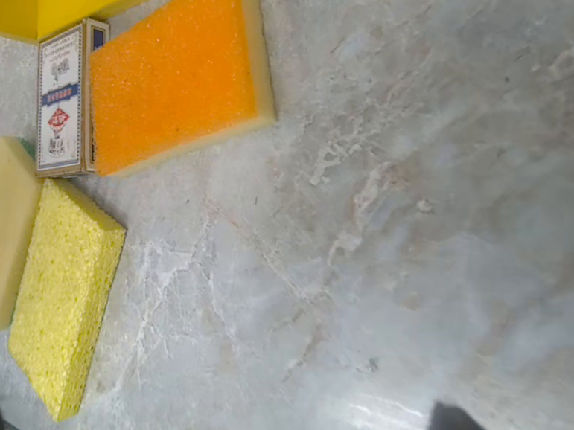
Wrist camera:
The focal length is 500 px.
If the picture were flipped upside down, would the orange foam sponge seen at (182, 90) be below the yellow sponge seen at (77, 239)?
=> yes
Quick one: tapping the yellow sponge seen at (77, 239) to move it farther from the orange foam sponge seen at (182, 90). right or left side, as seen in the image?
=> right
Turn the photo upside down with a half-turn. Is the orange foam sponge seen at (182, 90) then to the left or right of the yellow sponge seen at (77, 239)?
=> left
